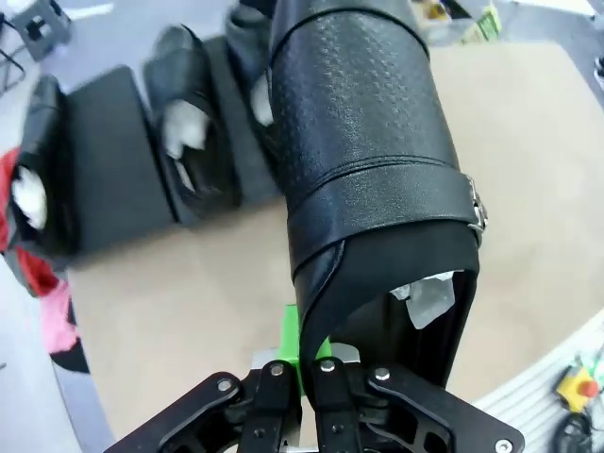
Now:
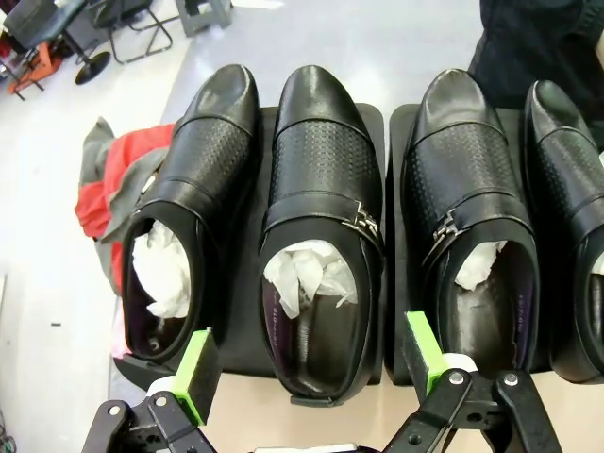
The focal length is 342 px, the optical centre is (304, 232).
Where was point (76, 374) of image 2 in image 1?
[37, 400]
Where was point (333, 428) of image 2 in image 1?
[173, 283]
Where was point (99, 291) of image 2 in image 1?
[27, 316]
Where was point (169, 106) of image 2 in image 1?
hidden
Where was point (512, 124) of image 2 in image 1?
[223, 42]
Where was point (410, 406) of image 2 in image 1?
[217, 249]
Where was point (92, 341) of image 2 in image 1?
[37, 363]
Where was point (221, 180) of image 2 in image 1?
[52, 139]
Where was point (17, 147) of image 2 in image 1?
out of view
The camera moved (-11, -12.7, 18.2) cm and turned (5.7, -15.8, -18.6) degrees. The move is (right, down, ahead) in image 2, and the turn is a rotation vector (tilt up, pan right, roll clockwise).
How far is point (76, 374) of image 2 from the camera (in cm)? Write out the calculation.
Same point in image 1: (37, 400)
Lens distortion: too large to triangulate
Depth ≈ 132.8 cm
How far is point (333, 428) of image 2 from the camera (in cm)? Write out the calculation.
Same point in image 1: (173, 283)
Lens distortion: too large to triangulate
Depth ≈ 31.7 cm
